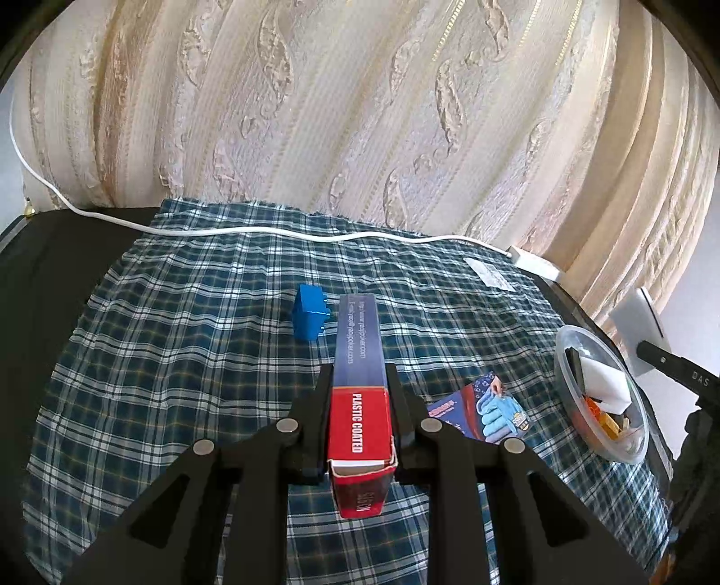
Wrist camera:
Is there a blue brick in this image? yes
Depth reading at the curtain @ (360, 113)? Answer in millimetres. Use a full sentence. From the viewpoint of this photo, the curtain @ (360, 113) is 281 millimetres away.
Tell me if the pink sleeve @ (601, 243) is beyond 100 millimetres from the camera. No pink sleeve in view, so I can't say.
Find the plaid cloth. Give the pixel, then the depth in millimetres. (180, 360), 162 millimetres
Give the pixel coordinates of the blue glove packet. (483, 411)
